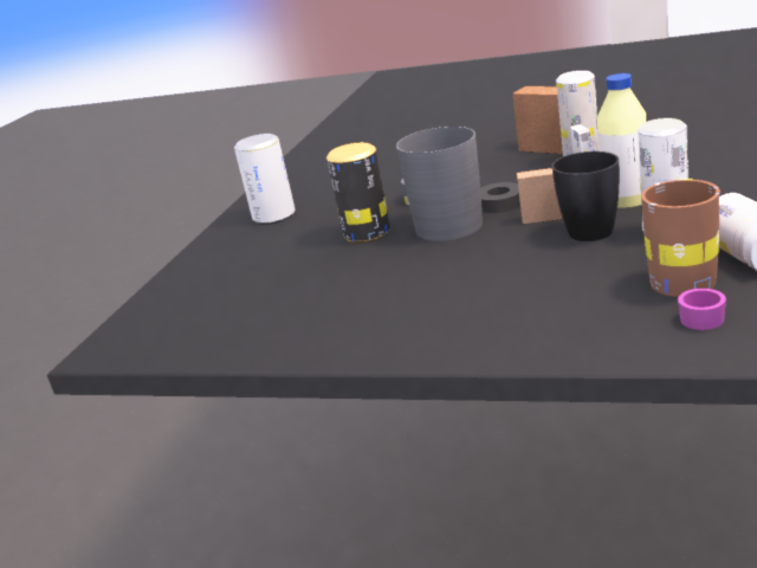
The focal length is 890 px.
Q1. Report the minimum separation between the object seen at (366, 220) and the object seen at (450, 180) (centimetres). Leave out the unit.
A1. 3.1

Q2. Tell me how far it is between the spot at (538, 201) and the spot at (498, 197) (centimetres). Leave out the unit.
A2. 8.1

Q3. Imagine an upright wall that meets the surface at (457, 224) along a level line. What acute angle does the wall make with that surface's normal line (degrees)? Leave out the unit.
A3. 86

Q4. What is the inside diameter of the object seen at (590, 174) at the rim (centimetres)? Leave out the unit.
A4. 7.4

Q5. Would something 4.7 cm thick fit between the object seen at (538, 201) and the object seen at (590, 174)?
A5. no

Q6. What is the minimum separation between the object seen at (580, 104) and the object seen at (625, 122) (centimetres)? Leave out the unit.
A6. 10.7

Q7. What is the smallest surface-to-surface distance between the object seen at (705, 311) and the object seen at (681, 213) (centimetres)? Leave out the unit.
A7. 2.7

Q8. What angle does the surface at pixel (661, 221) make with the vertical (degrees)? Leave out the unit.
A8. 1

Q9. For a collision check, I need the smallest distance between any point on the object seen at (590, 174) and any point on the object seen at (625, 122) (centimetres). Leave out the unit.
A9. 4.2

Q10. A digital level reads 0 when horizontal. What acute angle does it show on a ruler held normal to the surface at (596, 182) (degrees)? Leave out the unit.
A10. 2

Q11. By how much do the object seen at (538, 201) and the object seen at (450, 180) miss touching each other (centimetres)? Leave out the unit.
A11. 4.9

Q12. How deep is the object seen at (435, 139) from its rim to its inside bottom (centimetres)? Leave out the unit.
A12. 12.0

